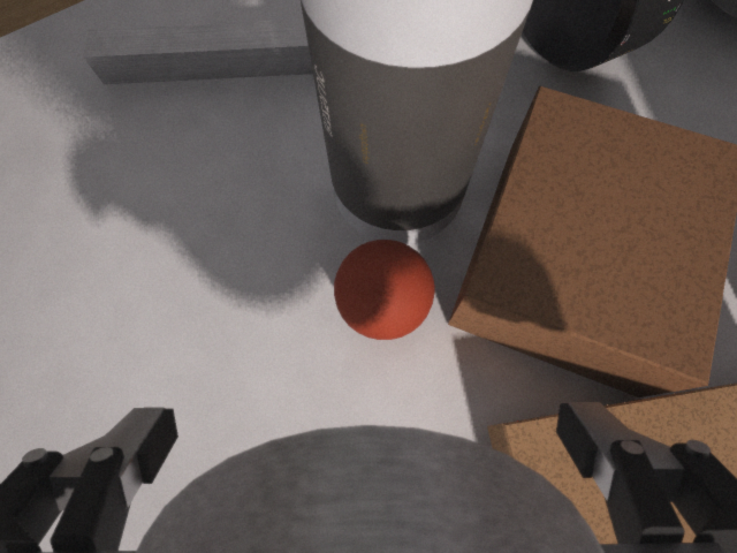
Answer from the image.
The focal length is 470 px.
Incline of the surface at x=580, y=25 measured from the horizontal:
90 deg
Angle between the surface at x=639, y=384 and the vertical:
0 deg
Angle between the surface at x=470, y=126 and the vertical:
0 deg
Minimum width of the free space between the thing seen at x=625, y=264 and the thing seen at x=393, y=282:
0.9cm
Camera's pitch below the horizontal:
70 deg
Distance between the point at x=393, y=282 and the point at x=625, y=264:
8.1cm
